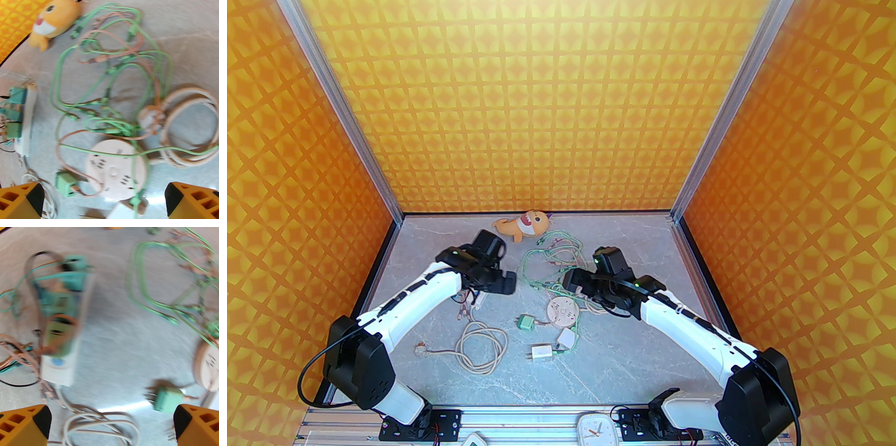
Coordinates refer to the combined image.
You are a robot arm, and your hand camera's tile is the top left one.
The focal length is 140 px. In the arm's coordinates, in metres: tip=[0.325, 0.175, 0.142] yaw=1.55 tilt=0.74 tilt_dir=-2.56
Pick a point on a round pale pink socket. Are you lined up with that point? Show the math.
Round pale pink socket: pixel (115, 169)
Spot straight below the gripper: (138, 160)
Error right in the image ≈ -0.035 m
Error up in the image ≈ -0.016 m
Image right, in the arm's axes = (cos(yaw), sin(yaw)) = (cos(1.55), sin(1.55)) = (0.021, 1.000)
Image up, in the arm's axes = (-sin(yaw), cos(yaw)) = (-1.000, 0.021)
Move = error right * image right + error up * image up = -0.035 * (0.021, 1.000) + (-0.016) * (-1.000, 0.021) = (0.015, -0.035) m
Goal = tip + move = (0.325, 0.175) + (0.015, -0.035) = (0.340, 0.140) m
Distance to move = sqrt(0.015^2 + (-0.035)^2) = 0.038 m
Lined up (within 0.02 m)? 0.038 >= 0.02, so no
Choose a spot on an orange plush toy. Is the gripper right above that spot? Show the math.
Orange plush toy: pixel (56, 19)
Spot straight below the gripper: (138, 160)
Error right in the image ≈ -0.143 m
Error up in the image ≈ 0.283 m
Image right, in the arm's axes = (cos(yaw), sin(yaw)) = (cos(1.55), sin(1.55)) = (0.021, 1.000)
Image up, in the arm's axes = (-sin(yaw), cos(yaw)) = (-1.000, 0.021)
Move = error right * image right + error up * image up = -0.143 * (0.021, 1.000) + 0.283 * (-1.000, 0.021) = (-0.286, -0.137) m
Goal = tip + move = (0.325, 0.175) + (-0.286, -0.137) = (0.039, 0.038) m
Distance to move = sqrt((-0.286)^2 + (-0.137)^2) = 0.317 m
Lined up (within 0.02 m)? 0.317 >= 0.02, so no
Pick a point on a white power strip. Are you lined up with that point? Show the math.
White power strip: pixel (27, 121)
Spot straight below the gripper: (138, 160)
Error right in the image ≈ -0.285 m
Error up in the image ≈ 0.066 m
Image right, in the arm's axes = (cos(yaw), sin(yaw)) = (cos(1.55), sin(1.55)) = (0.021, 1.000)
Image up, in the arm's axes = (-sin(yaw), cos(yaw)) = (-1.000, 0.021)
Move = error right * image right + error up * image up = -0.285 * (0.021, 1.000) + 0.066 * (-1.000, 0.021) = (-0.072, -0.284) m
Goal = tip + move = (0.325, 0.175) + (-0.072, -0.284) = (0.253, -0.109) m
Distance to move = sqrt((-0.072)^2 + (-0.284)^2) = 0.293 m
Lined up (within 0.02 m)? 0.293 >= 0.02, so no
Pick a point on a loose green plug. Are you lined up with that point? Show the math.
Loose green plug: pixel (66, 184)
Spot straight below the gripper: (138, 160)
Error right in the image ≈ -0.133 m
Error up in the image ≈ -0.059 m
Image right, in the arm's axes = (cos(yaw), sin(yaw)) = (cos(1.55), sin(1.55)) = (0.021, 1.000)
Image up, in the arm's axes = (-sin(yaw), cos(yaw)) = (-1.000, 0.021)
Move = error right * image right + error up * image up = -0.133 * (0.021, 1.000) + (-0.059) * (-1.000, 0.021) = (0.056, -0.134) m
Goal = tip + move = (0.325, 0.175) + (0.056, -0.134) = (0.381, 0.041) m
Distance to move = sqrt(0.056^2 + (-0.134)^2) = 0.145 m
Lined up (within 0.02 m)? 0.145 >= 0.02, so no
